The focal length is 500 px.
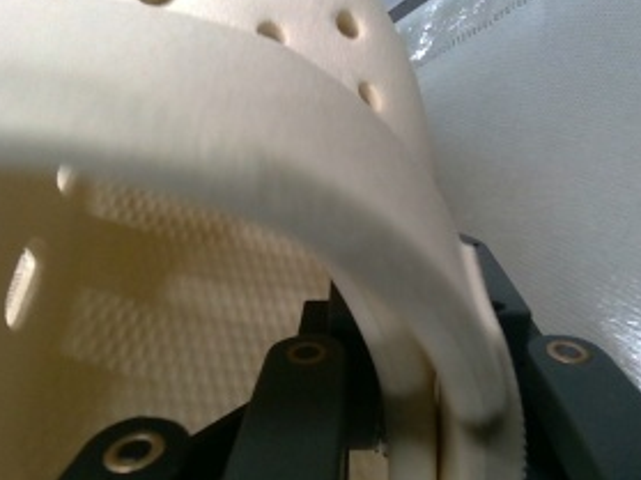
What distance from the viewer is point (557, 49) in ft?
0.552

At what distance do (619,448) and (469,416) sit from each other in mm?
17

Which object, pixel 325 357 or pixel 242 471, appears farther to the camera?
pixel 325 357

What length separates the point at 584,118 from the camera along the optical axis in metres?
0.154

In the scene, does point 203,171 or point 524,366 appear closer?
point 203,171

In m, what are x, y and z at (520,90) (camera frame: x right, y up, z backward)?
(0.072, 0.054, -0.174)

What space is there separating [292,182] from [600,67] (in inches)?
5.81

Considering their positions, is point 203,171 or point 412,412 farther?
point 412,412

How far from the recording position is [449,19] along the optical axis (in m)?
0.207

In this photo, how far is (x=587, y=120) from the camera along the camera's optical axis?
0.504 ft

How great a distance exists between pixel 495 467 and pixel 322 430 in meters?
0.025

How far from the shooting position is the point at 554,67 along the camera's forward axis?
0.167m

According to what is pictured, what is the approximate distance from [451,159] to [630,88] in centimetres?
6.3

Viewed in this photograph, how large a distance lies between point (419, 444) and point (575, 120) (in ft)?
0.421

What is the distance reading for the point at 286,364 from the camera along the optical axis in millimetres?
72

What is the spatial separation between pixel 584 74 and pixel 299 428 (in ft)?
0.508

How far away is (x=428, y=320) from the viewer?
0.060 metres

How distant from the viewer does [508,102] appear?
176 millimetres

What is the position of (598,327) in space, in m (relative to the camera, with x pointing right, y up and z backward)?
(0.078, -0.024, -0.133)

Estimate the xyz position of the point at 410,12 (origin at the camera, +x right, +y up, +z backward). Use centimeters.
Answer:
(4.0, 10.2, -22.1)

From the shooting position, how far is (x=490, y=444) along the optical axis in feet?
0.207
